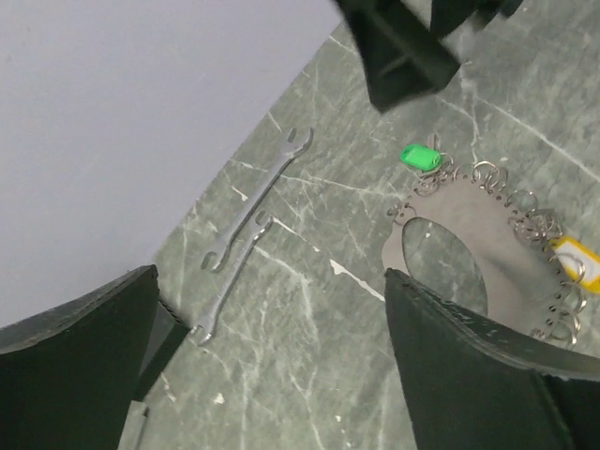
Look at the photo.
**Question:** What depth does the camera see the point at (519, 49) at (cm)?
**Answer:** 41.0

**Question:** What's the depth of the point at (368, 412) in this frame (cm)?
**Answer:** 31.7

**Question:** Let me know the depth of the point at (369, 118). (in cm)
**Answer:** 48.1

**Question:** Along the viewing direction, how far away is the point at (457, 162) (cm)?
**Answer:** 38.6

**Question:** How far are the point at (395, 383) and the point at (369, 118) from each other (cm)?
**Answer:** 29.9

